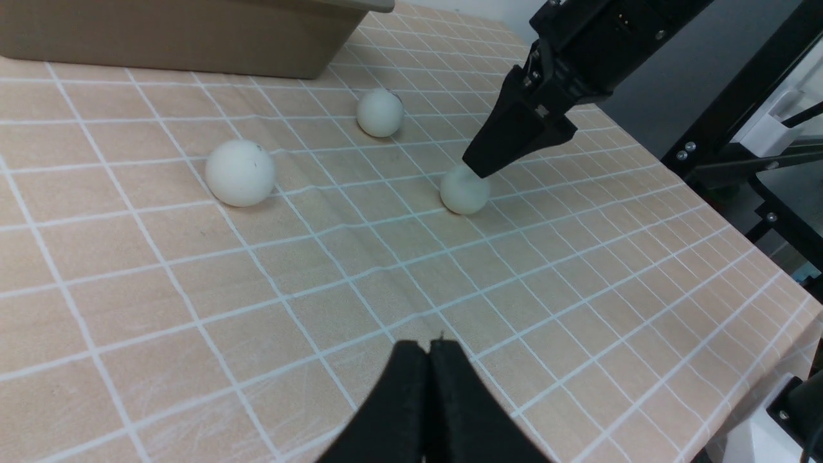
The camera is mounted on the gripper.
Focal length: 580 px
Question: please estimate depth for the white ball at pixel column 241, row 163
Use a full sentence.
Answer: The range from the camera to the white ball at pixel column 241, row 163 is 32.5 cm.

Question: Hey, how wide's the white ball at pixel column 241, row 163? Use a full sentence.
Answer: From the image, the width of the white ball at pixel column 241, row 163 is estimated at 3.8 cm.

